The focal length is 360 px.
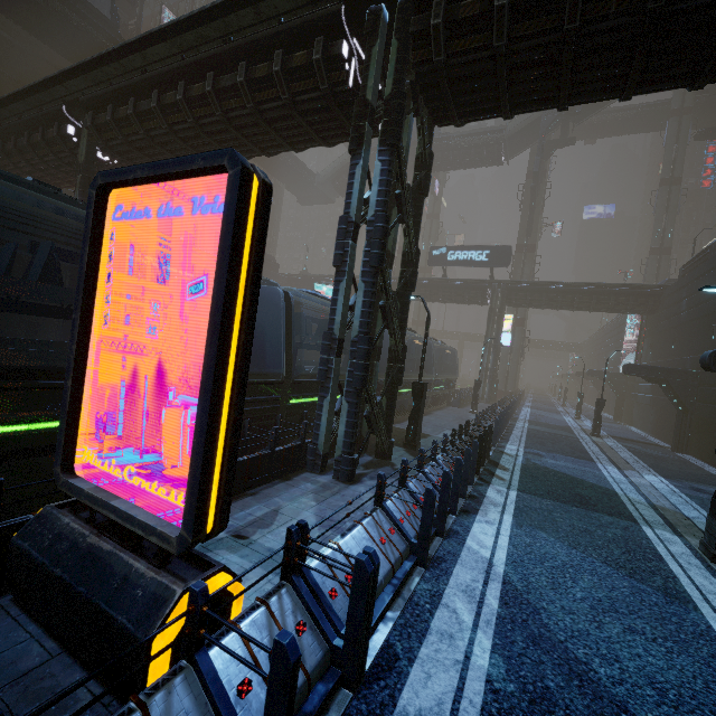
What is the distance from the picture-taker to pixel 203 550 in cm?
535

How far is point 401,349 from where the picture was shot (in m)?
11.0

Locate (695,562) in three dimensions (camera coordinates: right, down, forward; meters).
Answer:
(6.84, 4.14, 7.26)

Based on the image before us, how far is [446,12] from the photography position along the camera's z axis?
310 inches

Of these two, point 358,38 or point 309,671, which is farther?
point 358,38

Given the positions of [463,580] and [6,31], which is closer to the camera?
[463,580]

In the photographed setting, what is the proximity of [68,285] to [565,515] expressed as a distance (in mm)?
19553

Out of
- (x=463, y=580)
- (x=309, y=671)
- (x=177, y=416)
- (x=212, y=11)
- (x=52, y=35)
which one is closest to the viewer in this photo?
(x=309, y=671)

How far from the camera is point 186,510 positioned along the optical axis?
10.5ft

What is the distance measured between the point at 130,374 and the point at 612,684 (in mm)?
10273

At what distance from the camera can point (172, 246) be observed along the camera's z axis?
25.6ft

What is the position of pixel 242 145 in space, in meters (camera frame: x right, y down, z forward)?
(-4.24, -7.75, 13.09)

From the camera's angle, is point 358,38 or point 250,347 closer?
point 250,347

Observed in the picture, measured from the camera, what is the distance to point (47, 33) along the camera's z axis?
2598 centimetres

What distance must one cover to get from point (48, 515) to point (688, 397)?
28.3 meters

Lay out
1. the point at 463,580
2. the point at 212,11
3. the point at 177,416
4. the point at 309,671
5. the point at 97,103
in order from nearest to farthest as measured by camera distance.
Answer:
the point at 309,671 < the point at 463,580 < the point at 177,416 < the point at 212,11 < the point at 97,103

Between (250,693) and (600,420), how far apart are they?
25635 mm

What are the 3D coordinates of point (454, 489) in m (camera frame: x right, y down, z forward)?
(2.10, 2.86, 7.79)

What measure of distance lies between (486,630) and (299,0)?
14.0m

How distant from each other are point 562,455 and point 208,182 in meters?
17.1

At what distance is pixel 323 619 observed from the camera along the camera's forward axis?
143 inches

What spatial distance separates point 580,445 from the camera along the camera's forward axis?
746 inches

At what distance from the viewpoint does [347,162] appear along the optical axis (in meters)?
49.2
